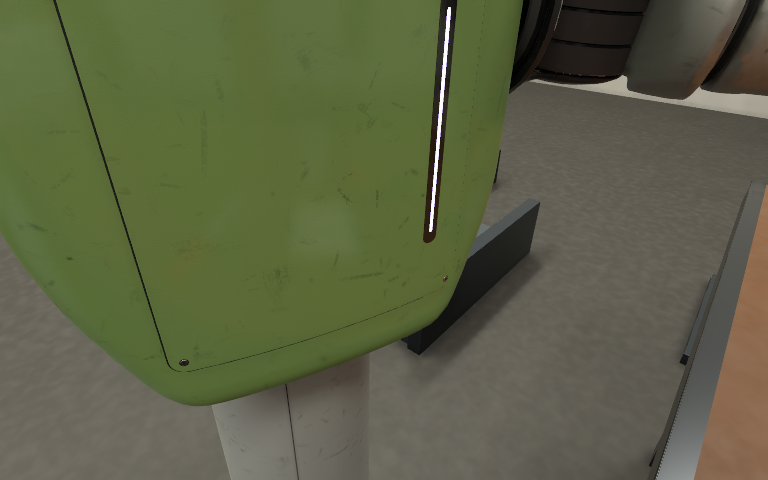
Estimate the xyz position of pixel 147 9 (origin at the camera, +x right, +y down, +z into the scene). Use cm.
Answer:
(-8.1, -7.9, 15.5)

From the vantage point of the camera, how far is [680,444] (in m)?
0.44

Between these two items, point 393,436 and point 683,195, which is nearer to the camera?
point 393,436

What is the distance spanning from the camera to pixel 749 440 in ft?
1.47

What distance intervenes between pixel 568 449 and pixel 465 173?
4.633ft

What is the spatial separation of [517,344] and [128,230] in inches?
69.43

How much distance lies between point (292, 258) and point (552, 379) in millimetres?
1625

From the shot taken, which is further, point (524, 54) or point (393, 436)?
point (393, 436)

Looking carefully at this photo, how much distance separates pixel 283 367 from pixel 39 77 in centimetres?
17.8

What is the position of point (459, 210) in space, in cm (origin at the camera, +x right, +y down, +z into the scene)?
(4.7, -1.8, 27.9)

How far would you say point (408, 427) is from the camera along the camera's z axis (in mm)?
1444

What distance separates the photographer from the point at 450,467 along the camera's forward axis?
4.362 ft

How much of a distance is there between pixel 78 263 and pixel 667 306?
2307 millimetres

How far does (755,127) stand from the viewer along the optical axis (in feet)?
14.80

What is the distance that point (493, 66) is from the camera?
0.25 meters

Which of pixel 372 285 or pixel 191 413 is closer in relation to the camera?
pixel 372 285

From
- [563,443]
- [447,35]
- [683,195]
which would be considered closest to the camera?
[447,35]

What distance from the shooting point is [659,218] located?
2746 mm

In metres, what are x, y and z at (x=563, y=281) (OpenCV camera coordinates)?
(0.861, 0.199, 2.156)

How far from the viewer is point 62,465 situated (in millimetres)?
1311

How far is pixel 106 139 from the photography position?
0.558ft

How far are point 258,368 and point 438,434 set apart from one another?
4.311ft

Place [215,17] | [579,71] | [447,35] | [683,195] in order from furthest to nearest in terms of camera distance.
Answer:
[683,195], [579,71], [447,35], [215,17]
